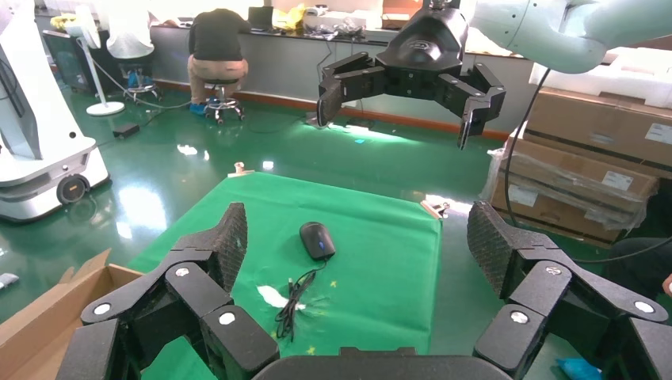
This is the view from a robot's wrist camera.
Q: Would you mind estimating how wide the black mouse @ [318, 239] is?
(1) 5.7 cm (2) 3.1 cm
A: (1)
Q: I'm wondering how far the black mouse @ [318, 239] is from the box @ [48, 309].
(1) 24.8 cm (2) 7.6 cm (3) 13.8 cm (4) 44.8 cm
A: (4)
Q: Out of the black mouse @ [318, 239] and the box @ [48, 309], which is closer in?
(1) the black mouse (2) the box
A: (2)
